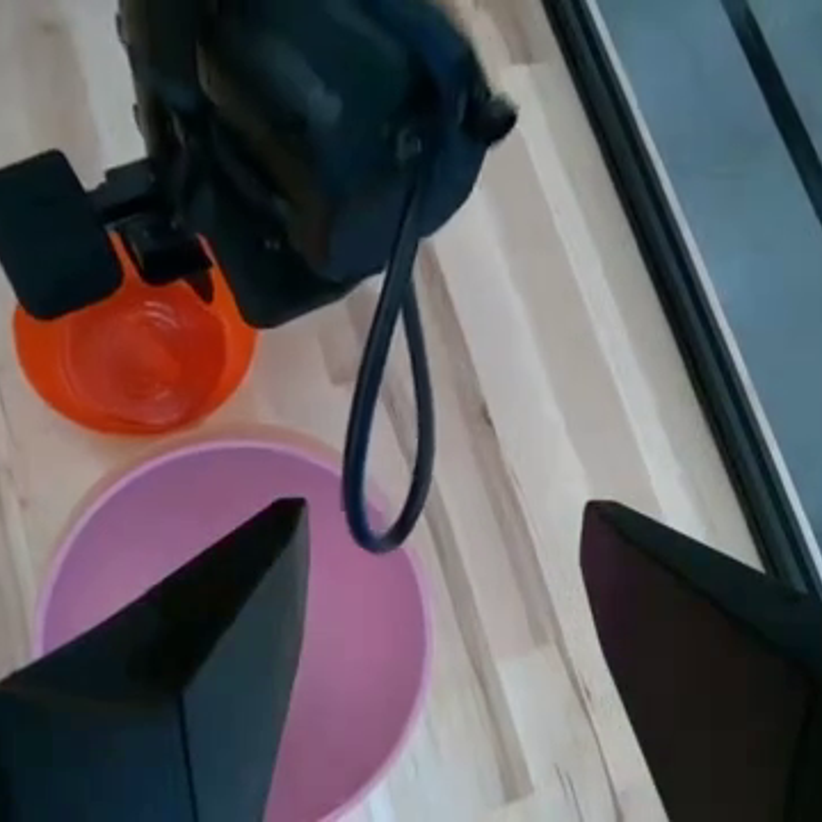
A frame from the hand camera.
Input: The pale pink bowl located at (181, 501): left or right of the hand?
Output: left
Input: Along the gripper's forward direction, how far do the fingertips have left to the pale pink bowl located at (181, 501), in mm? No need to be exact.
Output: 196
